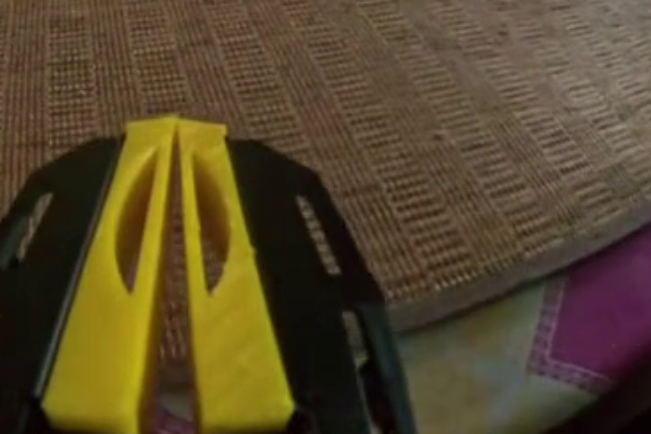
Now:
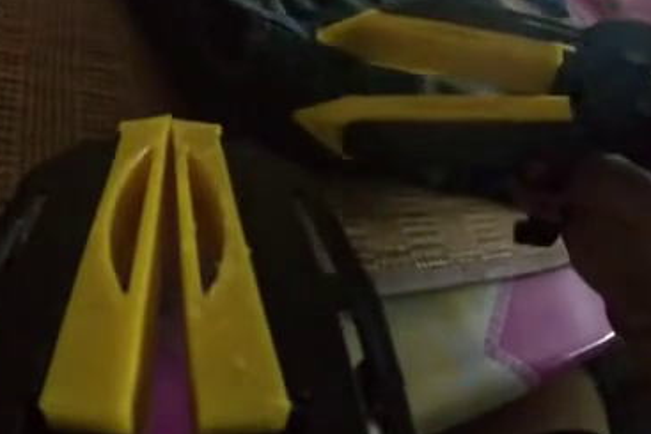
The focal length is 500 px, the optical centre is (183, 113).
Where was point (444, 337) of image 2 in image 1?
[472, 365]
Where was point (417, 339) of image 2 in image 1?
[444, 370]
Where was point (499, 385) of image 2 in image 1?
[556, 402]
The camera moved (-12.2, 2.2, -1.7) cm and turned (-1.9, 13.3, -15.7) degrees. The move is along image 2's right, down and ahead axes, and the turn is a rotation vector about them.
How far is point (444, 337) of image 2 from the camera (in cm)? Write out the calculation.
Match in image 1: (472, 365)
Lens distortion: too large to triangulate
Depth by eye ≈ 32.3 cm
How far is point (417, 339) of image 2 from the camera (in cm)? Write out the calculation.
Match in image 1: (444, 370)
Lens distortion: too large to triangulate
Depth by eye ≈ 31.6 cm
